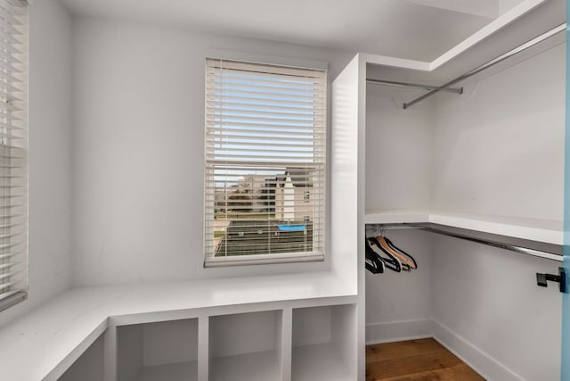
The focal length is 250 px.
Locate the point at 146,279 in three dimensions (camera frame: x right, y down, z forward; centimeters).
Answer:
(-90, 58, 165)

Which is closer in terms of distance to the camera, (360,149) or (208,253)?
(360,149)

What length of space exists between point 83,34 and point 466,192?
276cm

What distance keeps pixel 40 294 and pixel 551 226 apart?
2517 millimetres

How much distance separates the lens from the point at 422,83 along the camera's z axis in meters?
2.03

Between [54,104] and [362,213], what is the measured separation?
72.5 inches

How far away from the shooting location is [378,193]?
2.03 meters

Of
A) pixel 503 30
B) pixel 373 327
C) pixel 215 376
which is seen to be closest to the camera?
pixel 503 30

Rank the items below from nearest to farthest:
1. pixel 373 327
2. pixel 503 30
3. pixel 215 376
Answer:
1. pixel 503 30
2. pixel 215 376
3. pixel 373 327

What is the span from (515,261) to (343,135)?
4.26ft

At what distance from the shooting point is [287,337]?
1.43 m

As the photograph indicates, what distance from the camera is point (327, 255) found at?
190cm

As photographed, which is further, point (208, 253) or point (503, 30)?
point (208, 253)

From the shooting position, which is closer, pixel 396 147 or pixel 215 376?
pixel 215 376

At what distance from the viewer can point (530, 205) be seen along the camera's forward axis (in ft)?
4.80

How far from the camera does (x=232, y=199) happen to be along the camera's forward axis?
178cm

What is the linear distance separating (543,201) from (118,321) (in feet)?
7.65

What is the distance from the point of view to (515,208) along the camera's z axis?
1539mm

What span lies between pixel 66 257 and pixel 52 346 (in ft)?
2.19

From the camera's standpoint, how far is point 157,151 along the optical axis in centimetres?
166

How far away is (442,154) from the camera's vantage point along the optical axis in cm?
204

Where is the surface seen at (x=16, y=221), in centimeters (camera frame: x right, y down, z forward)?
(-128, 15, 120)

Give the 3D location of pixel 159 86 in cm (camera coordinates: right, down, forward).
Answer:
(-82, -68, 166)
